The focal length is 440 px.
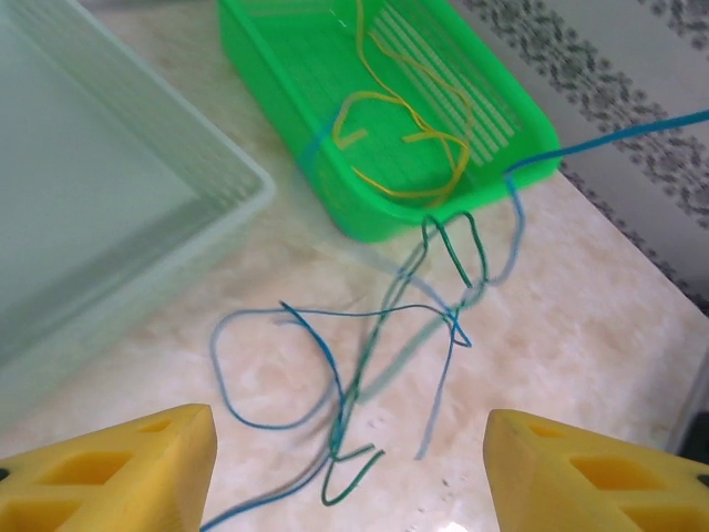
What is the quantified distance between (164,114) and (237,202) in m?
0.09

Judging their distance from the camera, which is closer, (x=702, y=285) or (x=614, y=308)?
(x=614, y=308)

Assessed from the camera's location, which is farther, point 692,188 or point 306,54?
point 692,188

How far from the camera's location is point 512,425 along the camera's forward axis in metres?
0.08

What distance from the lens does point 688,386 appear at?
472 millimetres

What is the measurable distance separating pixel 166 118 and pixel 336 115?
20.0 cm

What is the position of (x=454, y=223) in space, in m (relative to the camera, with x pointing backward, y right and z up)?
(-0.473, 0.117, 0.050)

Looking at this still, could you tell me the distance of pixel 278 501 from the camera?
0.960 feet

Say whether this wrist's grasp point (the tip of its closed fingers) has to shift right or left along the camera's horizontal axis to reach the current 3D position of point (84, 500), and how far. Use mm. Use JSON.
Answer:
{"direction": "left", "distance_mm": 36}

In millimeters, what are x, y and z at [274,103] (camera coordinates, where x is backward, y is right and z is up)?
(-412, -69, 157)

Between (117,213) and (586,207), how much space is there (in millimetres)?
544

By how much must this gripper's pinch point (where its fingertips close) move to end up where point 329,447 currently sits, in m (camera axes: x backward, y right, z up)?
(-0.226, -0.014, -0.096)

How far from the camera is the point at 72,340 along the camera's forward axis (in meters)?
0.22

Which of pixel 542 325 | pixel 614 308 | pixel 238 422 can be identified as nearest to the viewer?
pixel 238 422

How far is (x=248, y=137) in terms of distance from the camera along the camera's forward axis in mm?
434

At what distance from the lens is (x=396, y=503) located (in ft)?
1.04

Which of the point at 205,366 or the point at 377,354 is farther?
the point at 377,354

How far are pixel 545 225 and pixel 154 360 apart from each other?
0.45 m

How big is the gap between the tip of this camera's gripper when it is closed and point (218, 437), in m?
0.24

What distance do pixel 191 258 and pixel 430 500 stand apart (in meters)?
0.25

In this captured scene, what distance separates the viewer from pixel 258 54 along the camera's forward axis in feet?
1.17

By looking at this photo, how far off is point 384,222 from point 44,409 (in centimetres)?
27.0

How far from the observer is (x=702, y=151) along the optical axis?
52.9cm

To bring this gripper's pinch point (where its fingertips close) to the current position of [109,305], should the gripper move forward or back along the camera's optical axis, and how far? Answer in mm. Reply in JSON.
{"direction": "forward", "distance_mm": 143}

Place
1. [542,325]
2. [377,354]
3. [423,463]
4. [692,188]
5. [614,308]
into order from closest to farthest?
[423,463]
[377,354]
[542,325]
[614,308]
[692,188]

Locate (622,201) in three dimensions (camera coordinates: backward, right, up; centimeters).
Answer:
(-62.0, 39.5, 9.8)

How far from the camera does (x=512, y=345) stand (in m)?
0.42
